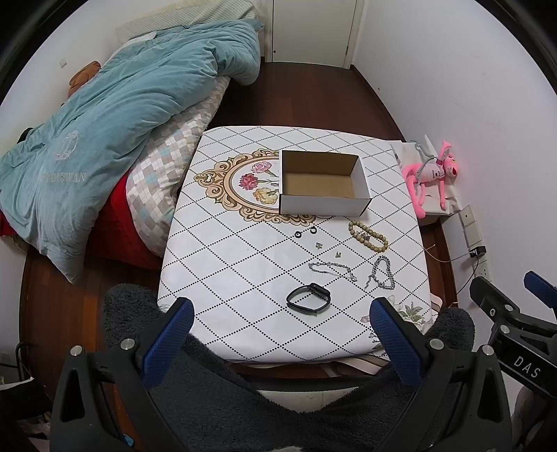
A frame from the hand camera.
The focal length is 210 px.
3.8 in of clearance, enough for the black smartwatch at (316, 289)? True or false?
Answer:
True
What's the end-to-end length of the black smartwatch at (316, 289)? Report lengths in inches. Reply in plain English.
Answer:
Along its longest axis, the black smartwatch at (316, 289) measures 3.1 in.
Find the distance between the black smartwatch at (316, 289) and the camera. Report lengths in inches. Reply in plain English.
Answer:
In camera coordinates, the black smartwatch at (316, 289) has a depth of 14.5 in.
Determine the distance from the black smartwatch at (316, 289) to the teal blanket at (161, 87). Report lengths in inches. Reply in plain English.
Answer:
The distance of the black smartwatch at (316, 289) from the teal blanket at (161, 87) is about 25.0 in.
